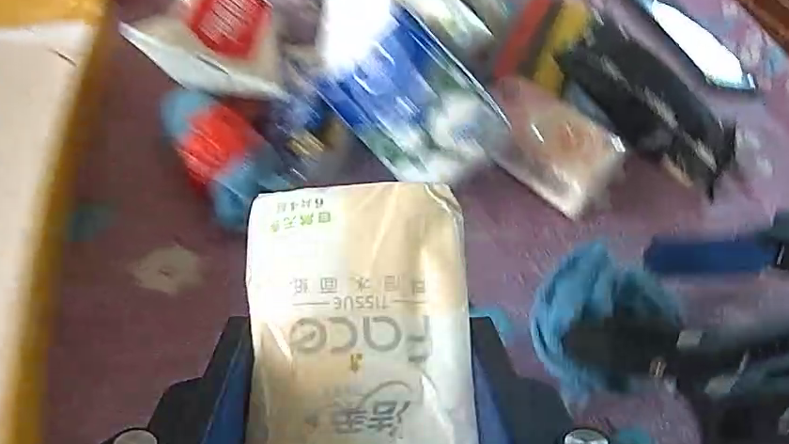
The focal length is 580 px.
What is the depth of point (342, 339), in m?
0.107
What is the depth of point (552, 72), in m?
0.331
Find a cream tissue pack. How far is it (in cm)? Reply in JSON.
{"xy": [361, 396], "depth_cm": 10.2}
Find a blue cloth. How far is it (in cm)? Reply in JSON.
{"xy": [590, 286], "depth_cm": 18.4}
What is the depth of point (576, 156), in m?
0.273
